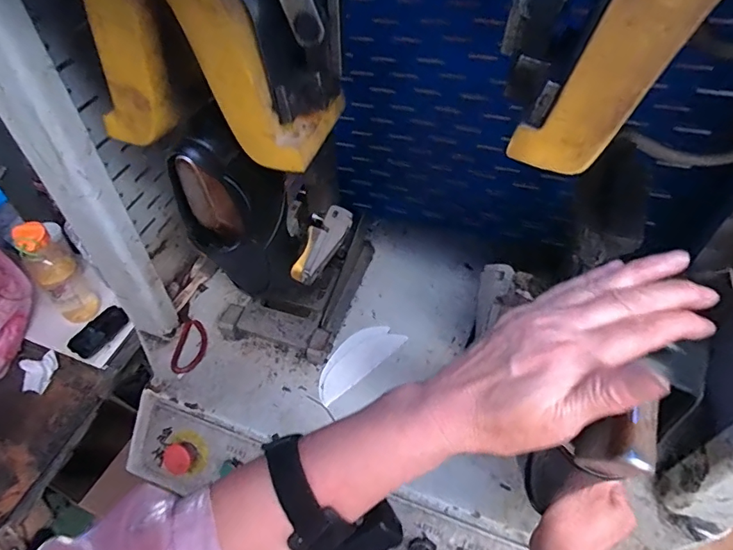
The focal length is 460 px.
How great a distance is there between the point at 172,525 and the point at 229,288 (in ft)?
1.649

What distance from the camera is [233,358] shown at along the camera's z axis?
663 millimetres

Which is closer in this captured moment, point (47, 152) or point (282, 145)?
point (282, 145)

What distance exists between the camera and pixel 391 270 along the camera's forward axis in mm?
770

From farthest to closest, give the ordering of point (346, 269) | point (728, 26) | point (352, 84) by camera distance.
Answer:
point (346, 269) > point (352, 84) > point (728, 26)

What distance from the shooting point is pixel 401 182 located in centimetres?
82.0

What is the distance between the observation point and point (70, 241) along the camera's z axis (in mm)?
803

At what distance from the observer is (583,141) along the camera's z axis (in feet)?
1.023

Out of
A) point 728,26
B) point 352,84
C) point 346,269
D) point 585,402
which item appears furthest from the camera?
point 346,269

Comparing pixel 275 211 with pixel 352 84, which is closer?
pixel 275 211

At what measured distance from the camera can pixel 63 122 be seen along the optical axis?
421 mm

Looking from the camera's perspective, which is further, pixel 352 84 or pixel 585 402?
pixel 352 84

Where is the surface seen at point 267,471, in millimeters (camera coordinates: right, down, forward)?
(-64, 125, 291)

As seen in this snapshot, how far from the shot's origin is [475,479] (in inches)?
22.27

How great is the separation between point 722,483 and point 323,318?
18.55 inches

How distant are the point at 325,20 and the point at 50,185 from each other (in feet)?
1.129

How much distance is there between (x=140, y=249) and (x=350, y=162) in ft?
1.258

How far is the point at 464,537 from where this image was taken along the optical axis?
0.537 m

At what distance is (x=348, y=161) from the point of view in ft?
2.593

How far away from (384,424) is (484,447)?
5.8 cm

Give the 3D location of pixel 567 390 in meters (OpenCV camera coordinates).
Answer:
(0.103, 0.060, 0.252)

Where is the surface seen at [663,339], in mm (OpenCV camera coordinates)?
(154, 34, 259)

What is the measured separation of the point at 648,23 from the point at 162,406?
642 millimetres
